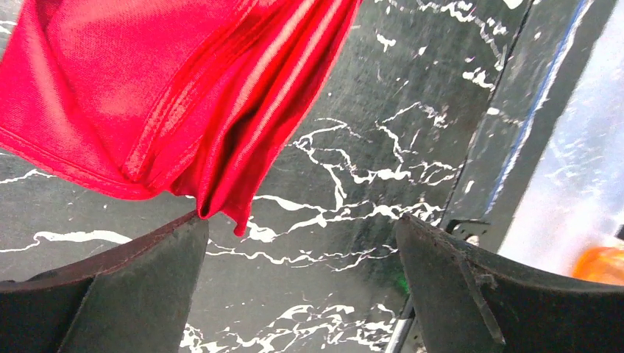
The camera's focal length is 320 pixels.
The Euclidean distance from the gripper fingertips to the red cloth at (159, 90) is 3.8 inches.
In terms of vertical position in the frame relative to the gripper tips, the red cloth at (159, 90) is further up.
